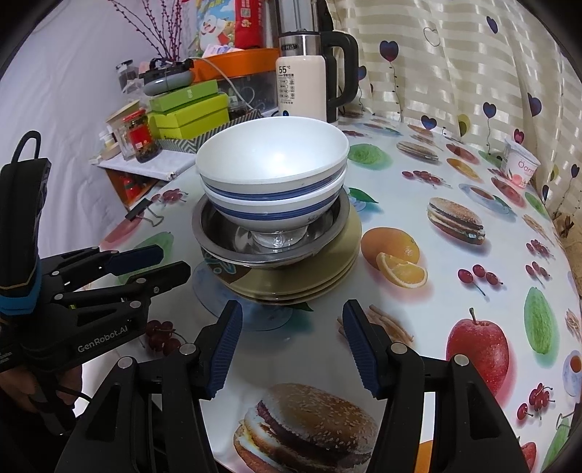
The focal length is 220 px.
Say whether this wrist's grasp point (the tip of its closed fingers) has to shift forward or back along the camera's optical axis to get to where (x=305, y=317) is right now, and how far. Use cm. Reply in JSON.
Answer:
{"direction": "forward", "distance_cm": 4.5}

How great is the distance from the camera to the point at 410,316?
164 mm

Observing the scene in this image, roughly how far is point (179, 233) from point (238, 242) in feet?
0.356

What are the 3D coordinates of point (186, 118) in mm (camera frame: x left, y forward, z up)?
(231, 395, 283)

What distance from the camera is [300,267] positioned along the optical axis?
17.1 cm

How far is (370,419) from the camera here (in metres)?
0.114

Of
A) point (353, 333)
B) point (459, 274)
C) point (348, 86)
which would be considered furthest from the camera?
point (348, 86)

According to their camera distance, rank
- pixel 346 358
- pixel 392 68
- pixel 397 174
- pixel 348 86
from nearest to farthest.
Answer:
pixel 346 358, pixel 397 174, pixel 348 86, pixel 392 68

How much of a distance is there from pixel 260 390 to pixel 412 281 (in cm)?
16.1

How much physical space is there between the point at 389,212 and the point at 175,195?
31.3cm

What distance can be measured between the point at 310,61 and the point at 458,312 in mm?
482

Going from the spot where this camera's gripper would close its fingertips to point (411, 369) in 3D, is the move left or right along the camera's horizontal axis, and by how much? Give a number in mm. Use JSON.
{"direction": "right", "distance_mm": 40}

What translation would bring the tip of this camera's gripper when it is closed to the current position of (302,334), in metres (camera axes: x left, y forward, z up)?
(-0.008, 0.036, -0.031)

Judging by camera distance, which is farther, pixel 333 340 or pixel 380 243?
pixel 380 243

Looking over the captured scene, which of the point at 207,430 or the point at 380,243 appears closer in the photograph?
the point at 207,430

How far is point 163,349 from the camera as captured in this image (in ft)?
0.517

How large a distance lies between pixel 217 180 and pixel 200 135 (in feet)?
1.410

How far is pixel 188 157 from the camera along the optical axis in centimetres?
41.9

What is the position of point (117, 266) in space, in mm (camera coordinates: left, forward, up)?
(146, 146, -16)

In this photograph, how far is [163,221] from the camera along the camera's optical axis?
0.905ft

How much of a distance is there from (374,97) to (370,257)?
0.562m

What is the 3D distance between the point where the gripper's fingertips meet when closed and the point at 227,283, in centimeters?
6.2

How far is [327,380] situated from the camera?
0.454 feet

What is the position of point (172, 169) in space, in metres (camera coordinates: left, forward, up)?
(0.239, 0.389, 0.157)

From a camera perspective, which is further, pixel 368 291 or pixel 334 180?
pixel 368 291

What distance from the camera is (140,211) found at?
30.0 cm

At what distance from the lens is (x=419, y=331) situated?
0.504 ft
